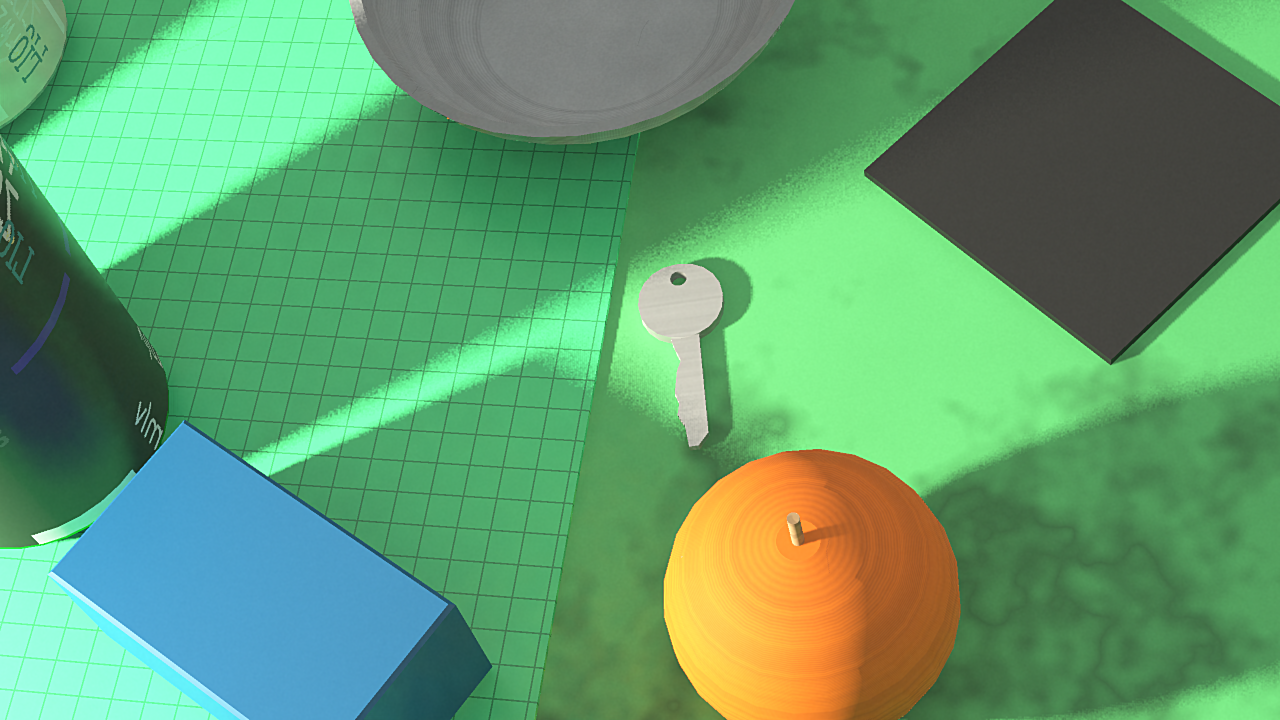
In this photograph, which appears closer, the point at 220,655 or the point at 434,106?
the point at 220,655

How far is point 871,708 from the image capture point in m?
0.429

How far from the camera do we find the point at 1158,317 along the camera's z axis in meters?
0.499

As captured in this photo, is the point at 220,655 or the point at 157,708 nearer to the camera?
the point at 220,655

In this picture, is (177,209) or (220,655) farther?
(177,209)

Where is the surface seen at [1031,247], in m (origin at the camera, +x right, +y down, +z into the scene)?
(0.092, -0.026, 0.511)

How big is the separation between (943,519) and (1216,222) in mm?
97

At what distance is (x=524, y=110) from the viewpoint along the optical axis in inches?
21.54

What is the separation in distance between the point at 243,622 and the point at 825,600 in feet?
0.406

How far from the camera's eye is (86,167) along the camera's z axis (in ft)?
1.869

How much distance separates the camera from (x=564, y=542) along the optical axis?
495 mm

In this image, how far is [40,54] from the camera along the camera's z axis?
573 mm

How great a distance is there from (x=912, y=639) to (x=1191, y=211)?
14.3cm

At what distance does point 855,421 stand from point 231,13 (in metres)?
0.211

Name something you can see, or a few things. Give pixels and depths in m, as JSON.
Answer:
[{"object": "block", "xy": [264, 598], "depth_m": 0.458}]

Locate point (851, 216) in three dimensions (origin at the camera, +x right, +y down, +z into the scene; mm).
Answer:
(51, -35, 527)

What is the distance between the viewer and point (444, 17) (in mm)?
563

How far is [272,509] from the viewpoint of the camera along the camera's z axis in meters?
0.468
